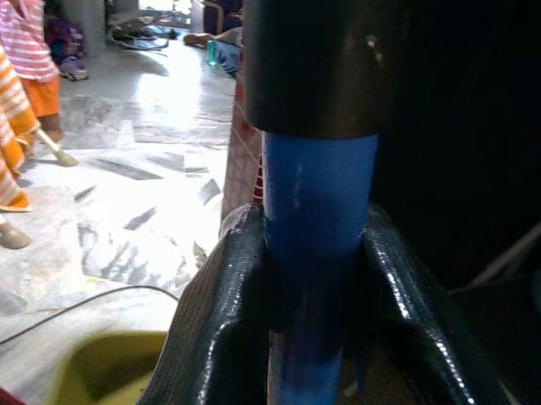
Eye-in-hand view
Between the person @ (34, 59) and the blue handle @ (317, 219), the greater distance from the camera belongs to the person.
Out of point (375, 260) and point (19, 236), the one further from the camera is point (19, 236).
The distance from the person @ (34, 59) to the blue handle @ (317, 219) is 165.0 centimeters.
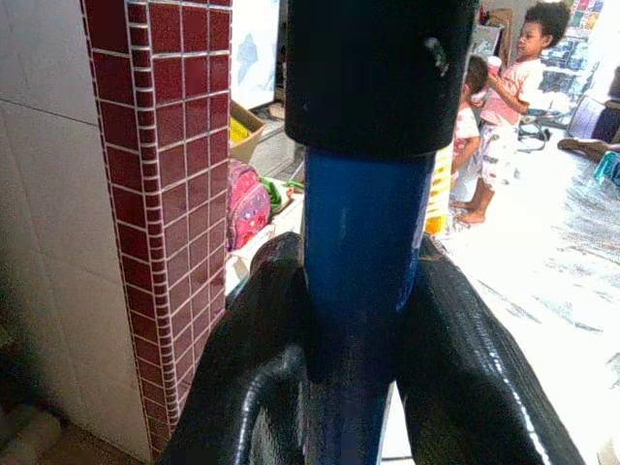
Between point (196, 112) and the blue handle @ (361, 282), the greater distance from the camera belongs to point (196, 112).
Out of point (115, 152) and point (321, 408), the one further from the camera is point (115, 152).
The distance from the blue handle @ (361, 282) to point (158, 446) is 82.3 centimeters.
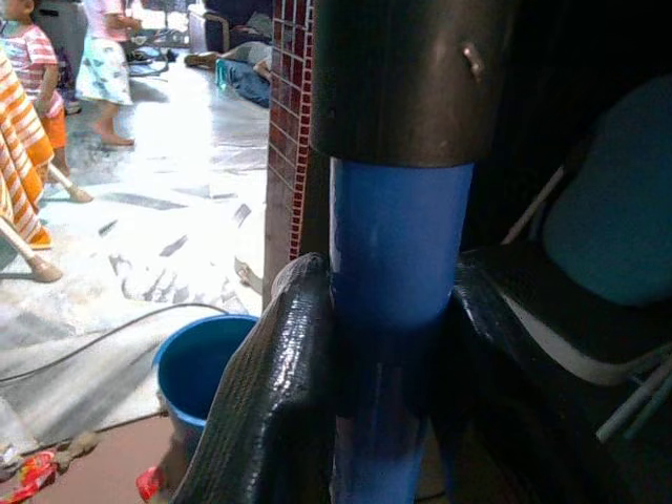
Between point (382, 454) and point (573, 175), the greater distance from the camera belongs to point (573, 175).
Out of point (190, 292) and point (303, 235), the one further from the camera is point (190, 292).
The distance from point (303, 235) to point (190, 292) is 59.2 centimeters.
